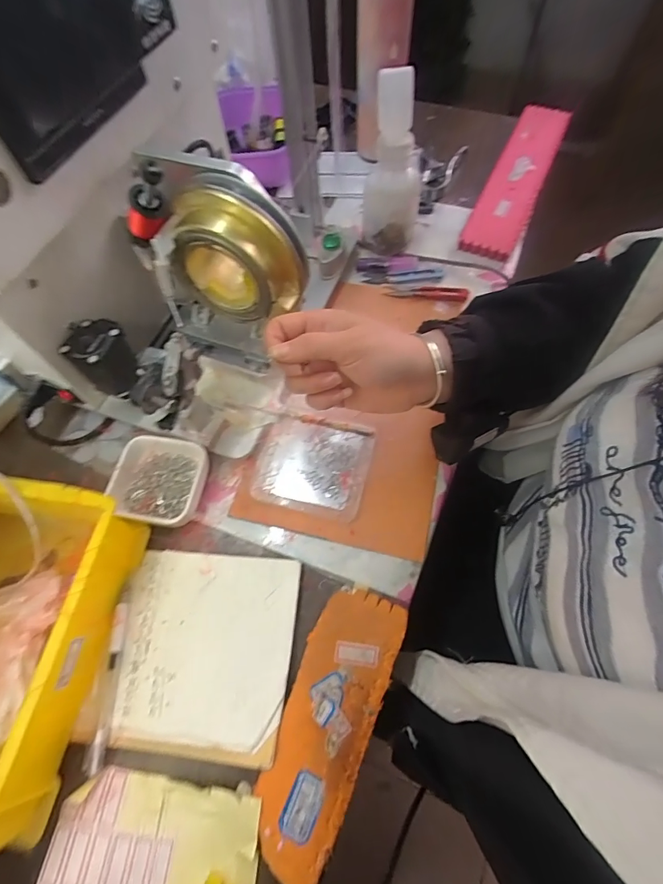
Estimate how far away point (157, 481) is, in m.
0.387
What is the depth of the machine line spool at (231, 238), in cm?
33.2
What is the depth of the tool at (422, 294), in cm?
51.5
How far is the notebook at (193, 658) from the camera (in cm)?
34.4
